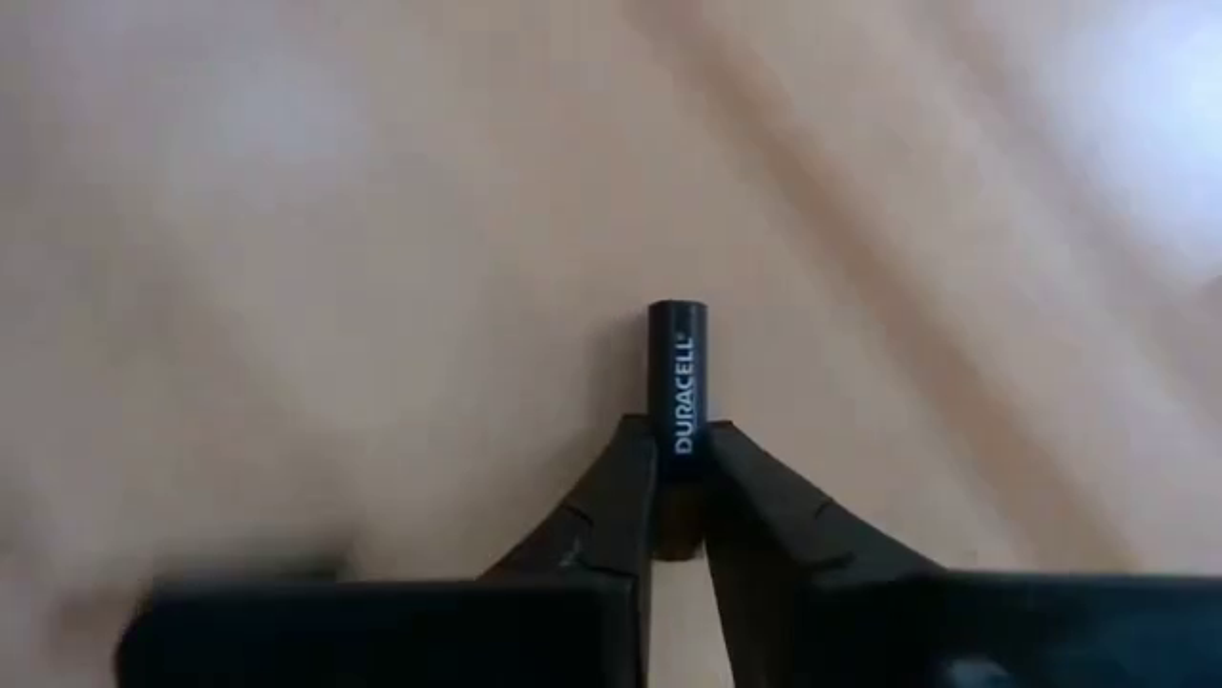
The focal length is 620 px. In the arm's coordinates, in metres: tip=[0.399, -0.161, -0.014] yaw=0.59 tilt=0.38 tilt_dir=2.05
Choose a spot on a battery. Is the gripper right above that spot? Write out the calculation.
Battery: pixel (680, 390)
Where the gripper would land: (681, 453)
Gap right in the picture ≈ -0.002 m
Gap up in the picture ≈ 0.012 m
Picture right, in the arm's axes = (cos(yaw), sin(yaw)) = (cos(0.59), sin(0.59)) = (0.831, 0.556)
Picture up, in the arm's axes = (-sin(yaw), cos(yaw)) = (-0.556, 0.831)
Move = gap right × picture right + gap up × picture up = -0.002 × (0.831, 0.556) + 0.012 × (-0.556, 0.831) = (-0.008, 0.009) m
Goal = tip + move = (0.399, -0.161) + (-0.008, 0.009) = (0.391, -0.152) m
Distance to move = √((-0.008)² + 0.009²) = 0.012 m
Lined up (within 0.02 m)? 0.012 < 0.02, so yes
